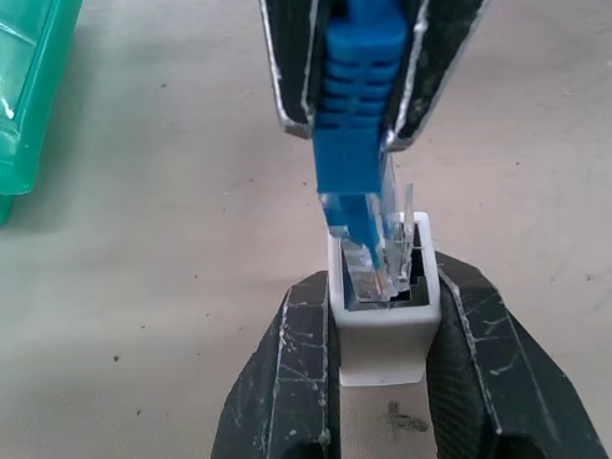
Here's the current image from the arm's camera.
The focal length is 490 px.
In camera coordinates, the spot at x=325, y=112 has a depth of 6 centimetres.
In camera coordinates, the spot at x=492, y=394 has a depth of 6 centimetres.
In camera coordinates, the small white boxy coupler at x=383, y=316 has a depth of 8 centimetres.
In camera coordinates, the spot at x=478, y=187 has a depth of 12 centimetres.
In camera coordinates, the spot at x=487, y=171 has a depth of 13 centimetres.
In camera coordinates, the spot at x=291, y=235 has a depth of 12 centimetres.
